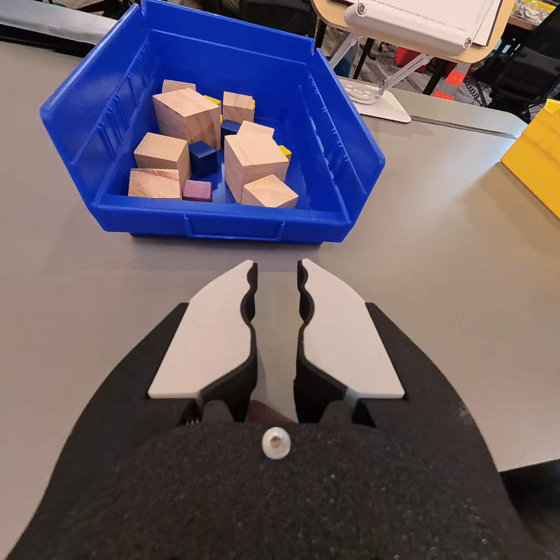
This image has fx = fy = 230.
Quick one: depth of pixel (532, 113)? -> 3.033 metres
Tell me the distance from the viewpoint to pixel (338, 217). -> 0.210 metres
Which one is closer up, pixel (109, 356) or pixel (275, 249)? -> pixel (109, 356)
Please report the distance between the lens and pixel (235, 273). -> 0.112 metres
How far off is pixel (58, 277) from whoever took this picture? -> 0.183 metres
Any idea how far pixel (338, 217) is from pixel (354, 325)? -> 0.148 metres
Is the camera more than 0.05 metres away from pixel (354, 325)? Yes or no? -> yes
How far is pixel (109, 356) from pixel (235, 273)? -> 0.121 metres
